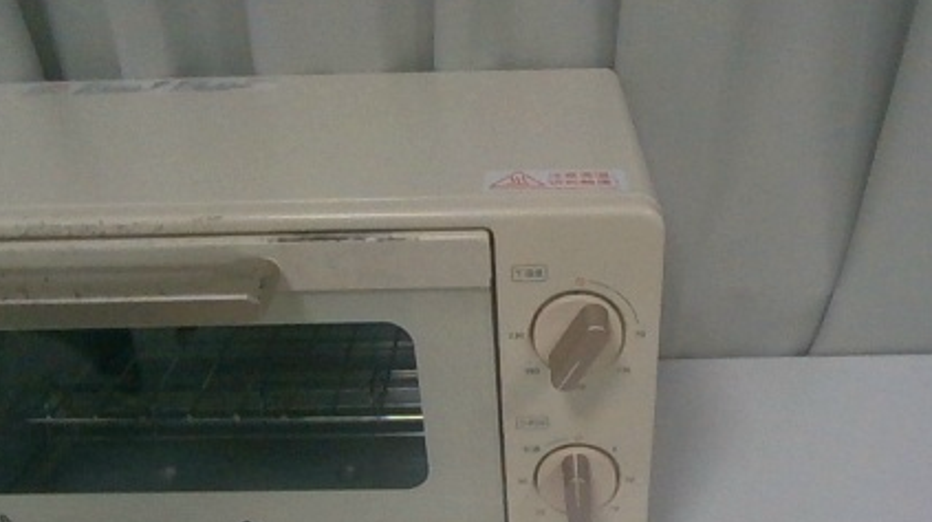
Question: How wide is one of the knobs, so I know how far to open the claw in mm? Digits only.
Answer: 35

